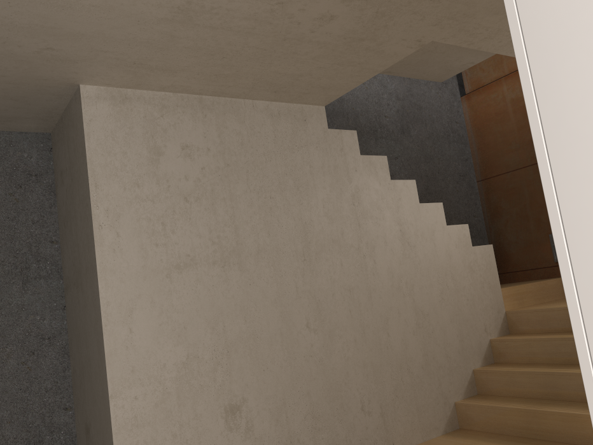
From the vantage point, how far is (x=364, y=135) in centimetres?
510

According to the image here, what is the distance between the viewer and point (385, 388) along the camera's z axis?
368 centimetres

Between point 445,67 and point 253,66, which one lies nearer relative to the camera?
point 253,66

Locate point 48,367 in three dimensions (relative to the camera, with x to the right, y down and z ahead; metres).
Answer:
(-1.46, 0.85, 3.36)

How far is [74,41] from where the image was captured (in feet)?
8.22

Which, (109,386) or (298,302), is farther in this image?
(298,302)

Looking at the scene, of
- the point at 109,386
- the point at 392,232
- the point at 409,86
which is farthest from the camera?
the point at 409,86

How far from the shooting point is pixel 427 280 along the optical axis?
13.4 feet

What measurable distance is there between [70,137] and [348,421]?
2.34 metres

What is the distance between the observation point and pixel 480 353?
423 cm

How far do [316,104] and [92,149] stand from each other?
5.01ft

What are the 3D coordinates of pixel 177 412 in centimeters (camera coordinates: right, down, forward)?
(-61, 97, 291)

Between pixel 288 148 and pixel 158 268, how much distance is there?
3.83 ft

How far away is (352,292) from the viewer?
3677mm

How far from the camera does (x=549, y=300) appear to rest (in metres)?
4.82

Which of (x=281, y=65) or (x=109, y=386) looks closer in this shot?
(x=109, y=386)

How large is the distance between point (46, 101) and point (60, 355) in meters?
1.49

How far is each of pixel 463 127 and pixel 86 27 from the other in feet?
14.4

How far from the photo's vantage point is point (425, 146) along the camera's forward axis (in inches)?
218

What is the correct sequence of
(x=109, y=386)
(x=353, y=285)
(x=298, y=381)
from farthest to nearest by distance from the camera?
(x=353, y=285)
(x=298, y=381)
(x=109, y=386)

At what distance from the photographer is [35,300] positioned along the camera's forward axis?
3387 mm

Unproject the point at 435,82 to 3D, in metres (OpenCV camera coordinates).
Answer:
(1.44, -1.45, 5.80)

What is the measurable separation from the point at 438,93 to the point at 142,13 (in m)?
4.05
